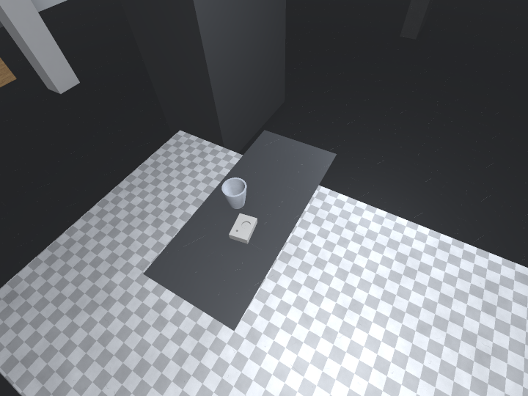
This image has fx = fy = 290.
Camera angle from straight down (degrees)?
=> 37°
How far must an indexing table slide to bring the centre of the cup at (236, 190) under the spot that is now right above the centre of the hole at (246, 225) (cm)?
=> 9 centimetres
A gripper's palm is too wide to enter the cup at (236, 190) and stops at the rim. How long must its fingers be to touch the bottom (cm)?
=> 7 centimetres
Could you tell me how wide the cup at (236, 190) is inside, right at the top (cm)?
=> 6 centimetres
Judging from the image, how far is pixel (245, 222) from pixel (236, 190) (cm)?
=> 10 centimetres
